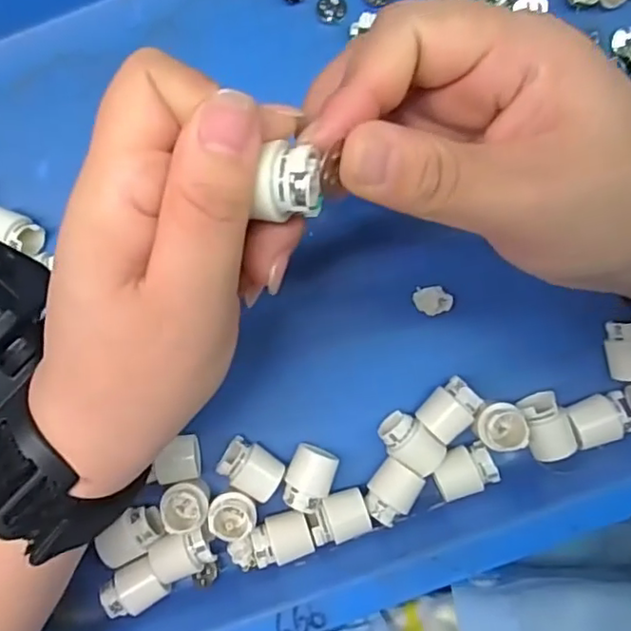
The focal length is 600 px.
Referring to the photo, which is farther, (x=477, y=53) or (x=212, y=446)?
(x=212, y=446)

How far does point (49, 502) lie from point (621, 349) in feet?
0.813

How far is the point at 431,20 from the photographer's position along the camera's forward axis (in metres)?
0.150

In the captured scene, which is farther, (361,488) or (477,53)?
(361,488)

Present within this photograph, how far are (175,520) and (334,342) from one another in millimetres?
110

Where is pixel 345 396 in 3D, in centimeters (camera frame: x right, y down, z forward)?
(1.2, 3.8, 28.9)

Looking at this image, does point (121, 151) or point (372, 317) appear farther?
point (372, 317)

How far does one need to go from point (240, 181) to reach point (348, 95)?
1.45 inches

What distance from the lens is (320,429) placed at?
0.946 ft

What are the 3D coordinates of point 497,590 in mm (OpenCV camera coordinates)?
(72, 111, 253)

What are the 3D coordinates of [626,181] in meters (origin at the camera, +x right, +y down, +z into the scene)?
(0.079, -0.035, 0.159)

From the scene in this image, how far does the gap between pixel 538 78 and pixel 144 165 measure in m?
0.103

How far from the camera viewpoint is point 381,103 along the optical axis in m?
0.157

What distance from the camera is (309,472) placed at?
0.274 meters

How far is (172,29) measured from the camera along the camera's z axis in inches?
12.08

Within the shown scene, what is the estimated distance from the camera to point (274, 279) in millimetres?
172

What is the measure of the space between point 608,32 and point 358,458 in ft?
0.789

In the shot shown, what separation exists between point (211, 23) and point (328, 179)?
20.1 cm

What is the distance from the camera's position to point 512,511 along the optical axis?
0.896 ft

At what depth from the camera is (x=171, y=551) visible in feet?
0.901

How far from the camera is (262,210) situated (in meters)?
0.154
